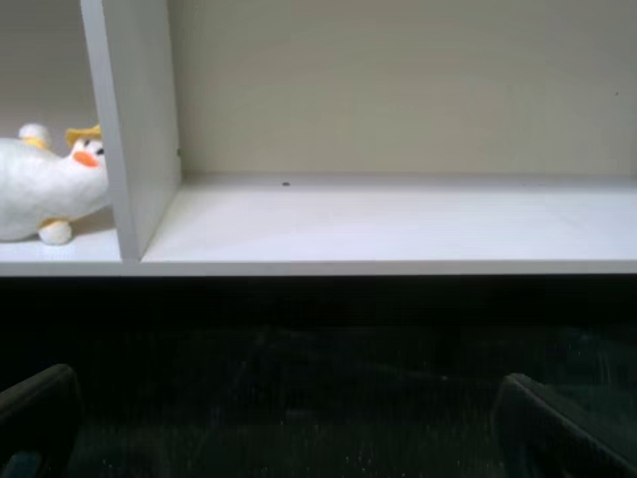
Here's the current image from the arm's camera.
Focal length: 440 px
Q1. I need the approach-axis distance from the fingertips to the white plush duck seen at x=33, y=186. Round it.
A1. The forward distance from the fingertips along the tool axis to the white plush duck seen at x=33, y=186 is 21 centimetres.

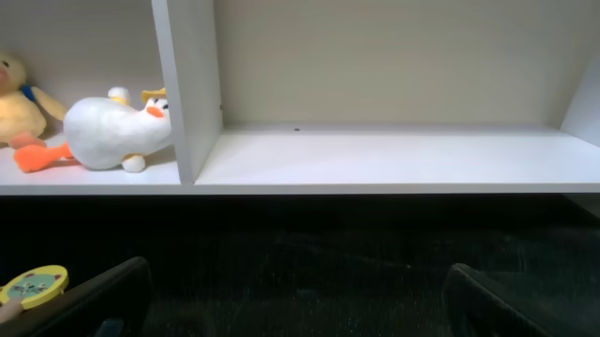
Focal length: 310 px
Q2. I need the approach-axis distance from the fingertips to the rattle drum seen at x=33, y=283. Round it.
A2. The forward distance from the fingertips along the tool axis to the rattle drum seen at x=33, y=283 is 13 centimetres.

